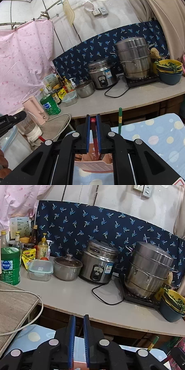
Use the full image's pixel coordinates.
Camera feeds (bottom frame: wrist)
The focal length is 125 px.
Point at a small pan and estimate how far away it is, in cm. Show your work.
Pixel: (67, 267)
Endpoints: (53, 261), (79, 273)
Size in the image = sqrt((79 - 53)**2 + (273 - 261)**2) = 29 px
True size ~ 18.2 cm
Depth = focal length * true size / size in the image = 125 * 18.2 / 29 = 78.4 cm
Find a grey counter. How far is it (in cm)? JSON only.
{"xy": [79, 300], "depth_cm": 64.8}
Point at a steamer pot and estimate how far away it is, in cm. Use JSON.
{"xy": [148, 269], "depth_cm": 63.8}
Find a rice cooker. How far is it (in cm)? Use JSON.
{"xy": [97, 263], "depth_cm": 75.9}
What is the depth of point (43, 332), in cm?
46.2
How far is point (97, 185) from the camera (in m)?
0.825
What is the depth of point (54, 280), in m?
0.768
